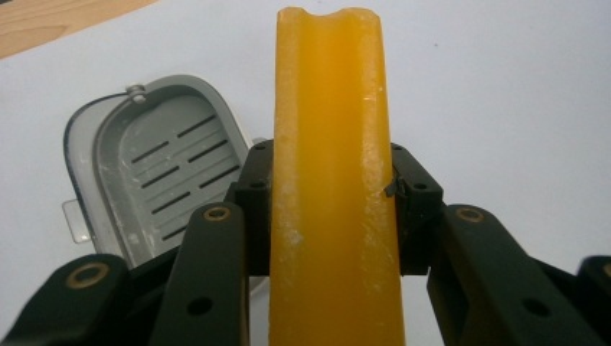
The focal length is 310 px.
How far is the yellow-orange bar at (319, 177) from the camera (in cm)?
8.1
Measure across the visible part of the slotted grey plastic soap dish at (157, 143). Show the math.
Real size ≈ 8.8 cm
Edge pixels: (77, 202), (237, 122)
Size in pixels = √((237 - 77)² + (202 - 122)²) = 179 px
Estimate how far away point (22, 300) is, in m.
0.190
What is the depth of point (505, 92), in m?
0.247
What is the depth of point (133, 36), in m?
0.229
